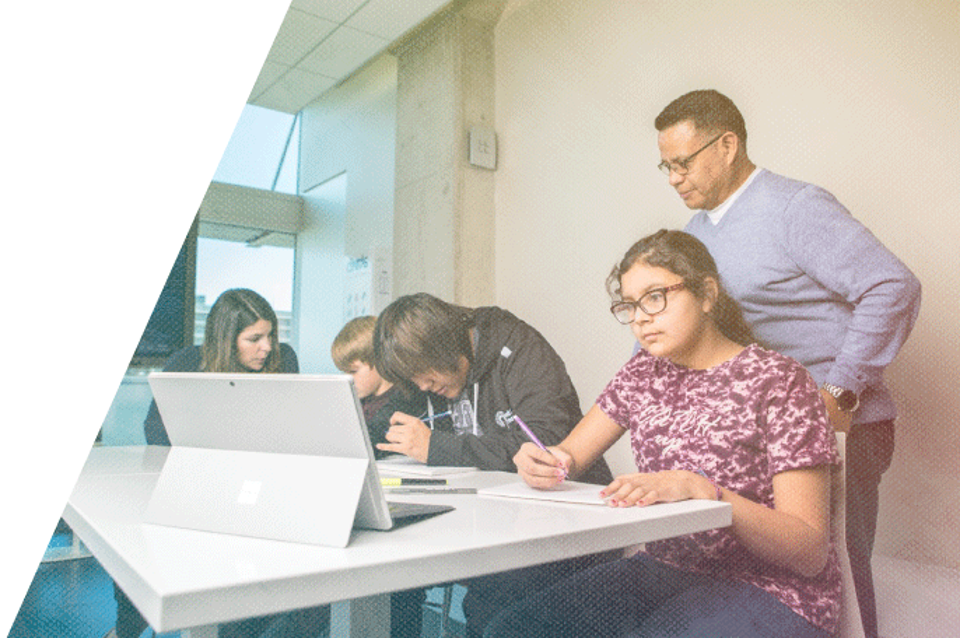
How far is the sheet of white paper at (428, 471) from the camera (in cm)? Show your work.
Opposite edges: (375, 461), (473, 472)
Physical size parallel to the image plane ~ 20.2 cm
Size in pixels = sqrt((473 - 375)**2 + (472 - 461)**2) = 99 px
Focal length ~ 730 px
Depth = focal length * physical size / size in pixels = 730 * 20.2 / 99 = 148.9 cm
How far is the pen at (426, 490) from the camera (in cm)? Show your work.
Opposite edges: (386, 490), (477, 490)
Physical size parallel to the image plane ~ 14.5 cm
Size in pixels = 477 - 386 = 91 px
Depth = focal length * physical size / size in pixels = 730 * 14.5 / 91 = 116.3 cm
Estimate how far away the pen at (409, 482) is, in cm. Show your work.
Opposite edges: (380, 482), (447, 482)
Physical size parallel to the image plane ~ 11.4 cm
Size in pixels = 447 - 380 = 67 px
Depth = focal length * physical size / size in pixels = 730 * 11.4 / 67 = 124.2 cm
